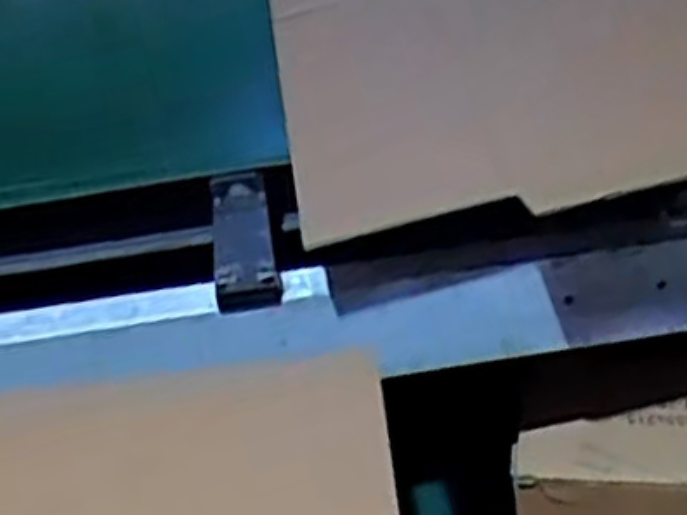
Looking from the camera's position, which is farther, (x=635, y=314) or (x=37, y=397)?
(x=635, y=314)

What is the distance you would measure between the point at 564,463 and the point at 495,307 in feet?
0.875

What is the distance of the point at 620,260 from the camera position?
1.145 metres

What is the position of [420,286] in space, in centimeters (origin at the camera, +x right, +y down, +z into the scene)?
(7.9, 3.0, 113.0)

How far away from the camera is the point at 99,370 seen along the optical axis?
1.087 meters

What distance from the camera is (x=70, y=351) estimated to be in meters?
1.088

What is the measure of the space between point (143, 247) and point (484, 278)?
40.4 centimetres

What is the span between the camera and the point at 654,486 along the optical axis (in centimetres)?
128.6

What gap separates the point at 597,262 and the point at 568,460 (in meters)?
0.286

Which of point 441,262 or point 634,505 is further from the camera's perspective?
point 634,505

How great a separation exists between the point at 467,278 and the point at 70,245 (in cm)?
46.3

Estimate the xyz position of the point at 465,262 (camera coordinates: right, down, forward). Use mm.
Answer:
(124, 5, 1122)

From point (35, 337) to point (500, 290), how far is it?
46.2 cm

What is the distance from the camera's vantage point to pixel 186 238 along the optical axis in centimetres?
129.6

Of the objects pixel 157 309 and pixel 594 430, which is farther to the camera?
pixel 594 430

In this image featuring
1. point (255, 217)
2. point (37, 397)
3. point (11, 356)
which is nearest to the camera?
point (37, 397)

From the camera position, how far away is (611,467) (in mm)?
1298

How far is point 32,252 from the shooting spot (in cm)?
127.5

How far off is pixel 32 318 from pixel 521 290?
48.8 centimetres

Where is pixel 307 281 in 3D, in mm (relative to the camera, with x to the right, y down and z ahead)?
(-36, 25, 1153)

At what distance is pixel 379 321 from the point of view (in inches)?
44.24

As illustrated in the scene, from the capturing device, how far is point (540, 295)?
1156 mm

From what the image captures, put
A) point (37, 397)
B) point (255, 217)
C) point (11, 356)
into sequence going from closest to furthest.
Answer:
point (37, 397) < point (11, 356) < point (255, 217)
